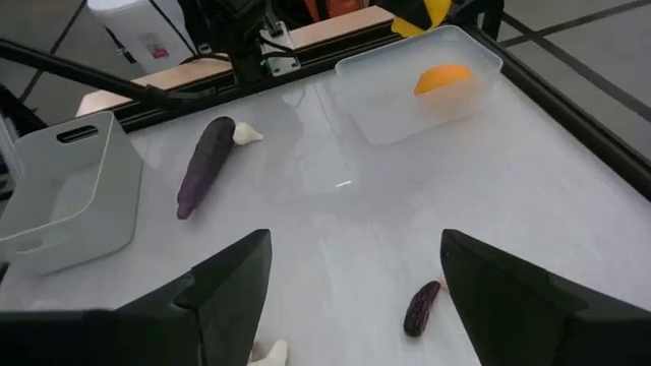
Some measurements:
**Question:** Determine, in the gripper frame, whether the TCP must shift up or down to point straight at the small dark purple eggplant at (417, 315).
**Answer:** Down.

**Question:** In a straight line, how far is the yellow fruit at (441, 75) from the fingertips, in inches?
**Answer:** 15.0 in.

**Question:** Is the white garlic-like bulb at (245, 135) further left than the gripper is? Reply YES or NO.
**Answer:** YES.

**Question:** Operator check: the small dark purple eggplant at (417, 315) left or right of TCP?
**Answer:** Right.

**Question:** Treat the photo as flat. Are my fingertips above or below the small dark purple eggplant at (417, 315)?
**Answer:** Above.

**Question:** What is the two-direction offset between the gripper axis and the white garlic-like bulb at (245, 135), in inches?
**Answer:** Left: 5.0 in, down: 1.7 in.

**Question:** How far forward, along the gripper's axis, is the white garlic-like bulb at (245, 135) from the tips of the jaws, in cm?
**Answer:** 37.1 cm.

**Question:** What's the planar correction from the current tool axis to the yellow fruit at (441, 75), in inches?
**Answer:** Right: 5.4 in, up: 1.5 in.

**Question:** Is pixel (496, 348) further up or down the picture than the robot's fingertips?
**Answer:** Down.

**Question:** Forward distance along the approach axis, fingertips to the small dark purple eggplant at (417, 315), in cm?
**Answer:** 12.8 cm.

